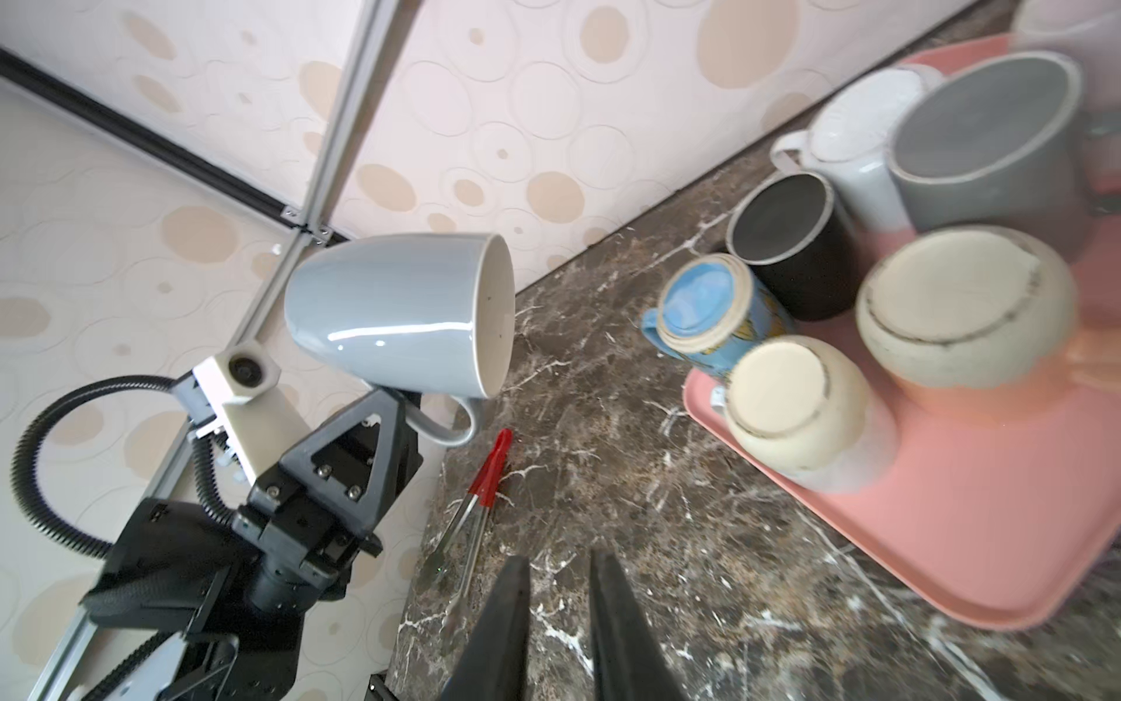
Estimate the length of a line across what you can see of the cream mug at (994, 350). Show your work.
Physical span ≈ 11.8 cm
Opposite edges: (962, 225), (1012, 419)
Span in pixels = √((1012 − 962)² + (419 − 225)²) = 200 px
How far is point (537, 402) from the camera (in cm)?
65.2
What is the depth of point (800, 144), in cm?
34.3
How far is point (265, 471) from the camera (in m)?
0.224
